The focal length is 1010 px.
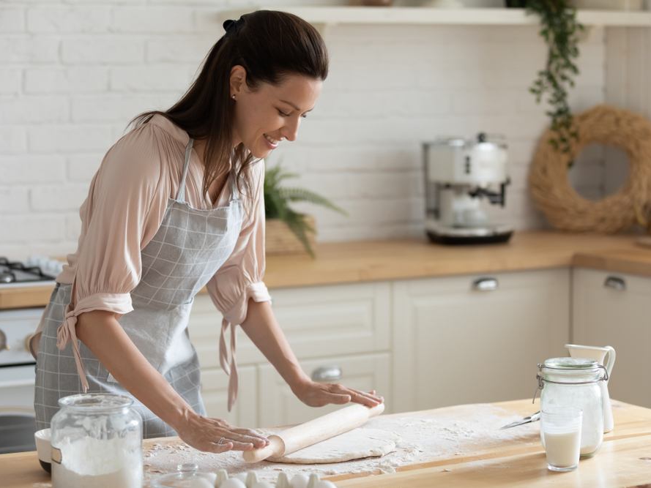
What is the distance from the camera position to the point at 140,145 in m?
1.72

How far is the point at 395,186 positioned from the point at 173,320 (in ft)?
6.90

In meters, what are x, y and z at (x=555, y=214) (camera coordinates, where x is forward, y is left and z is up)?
(4.10, -0.94, 0.12)

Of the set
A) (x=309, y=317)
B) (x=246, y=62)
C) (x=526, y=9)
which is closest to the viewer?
(x=246, y=62)

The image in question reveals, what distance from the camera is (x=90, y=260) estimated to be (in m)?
1.67

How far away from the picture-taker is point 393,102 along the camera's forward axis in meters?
3.92

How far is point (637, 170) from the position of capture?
156 inches

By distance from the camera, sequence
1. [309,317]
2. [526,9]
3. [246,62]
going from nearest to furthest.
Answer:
[246,62] → [309,317] → [526,9]

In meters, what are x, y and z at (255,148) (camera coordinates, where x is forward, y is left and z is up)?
(1.82, 0.13, 0.17)

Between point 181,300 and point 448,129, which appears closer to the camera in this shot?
point 181,300

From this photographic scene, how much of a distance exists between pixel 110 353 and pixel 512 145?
2.80m

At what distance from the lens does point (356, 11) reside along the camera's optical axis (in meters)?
3.55

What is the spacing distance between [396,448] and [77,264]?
0.64 m

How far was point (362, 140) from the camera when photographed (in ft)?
12.7

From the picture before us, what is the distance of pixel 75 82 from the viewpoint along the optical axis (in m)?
3.44

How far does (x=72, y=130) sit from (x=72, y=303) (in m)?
1.84

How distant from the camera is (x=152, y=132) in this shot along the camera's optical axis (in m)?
1.76

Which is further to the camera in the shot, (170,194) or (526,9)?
(526,9)

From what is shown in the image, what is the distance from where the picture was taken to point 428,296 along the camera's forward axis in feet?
10.8

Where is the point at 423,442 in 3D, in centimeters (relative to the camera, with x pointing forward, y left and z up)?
(169, -16, -33)

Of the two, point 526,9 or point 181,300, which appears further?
point 526,9

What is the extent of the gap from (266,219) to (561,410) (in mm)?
2001

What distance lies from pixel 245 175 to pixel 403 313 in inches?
56.1
